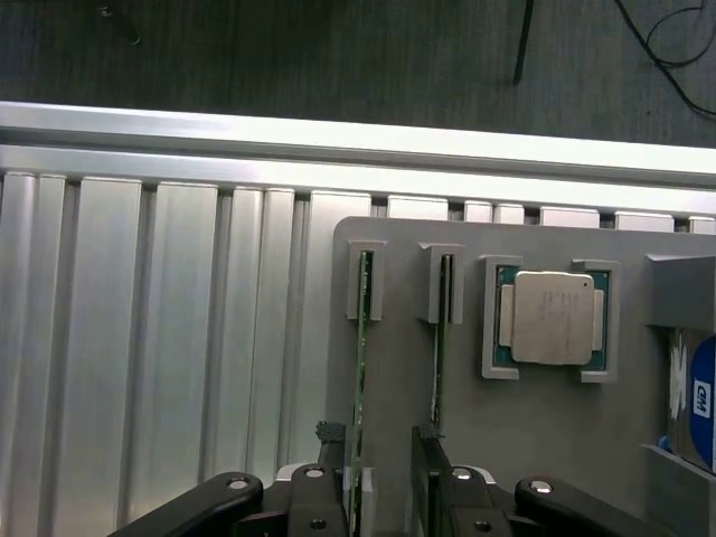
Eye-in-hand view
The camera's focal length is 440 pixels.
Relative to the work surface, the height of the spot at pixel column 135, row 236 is 0 centimeters.
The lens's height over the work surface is 22 centimeters.
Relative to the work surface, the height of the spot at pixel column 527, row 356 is 2 centimeters.
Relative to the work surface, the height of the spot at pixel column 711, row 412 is 4 centimeters.
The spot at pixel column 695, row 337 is 3 centimeters above the work surface.
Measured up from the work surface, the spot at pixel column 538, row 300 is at 2 centimeters.
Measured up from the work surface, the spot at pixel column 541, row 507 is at 13 centimeters.
